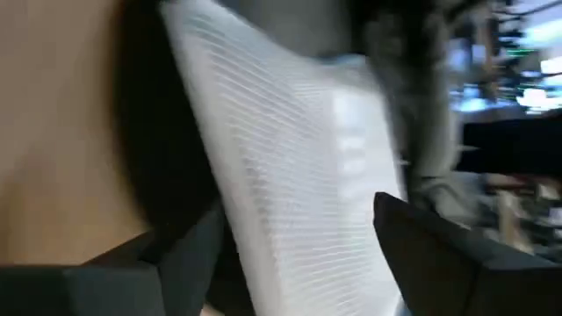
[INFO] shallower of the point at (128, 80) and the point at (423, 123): the point at (128, 80)
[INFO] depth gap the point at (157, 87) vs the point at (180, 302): 13.6 cm
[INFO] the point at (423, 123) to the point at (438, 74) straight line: 5.0 cm
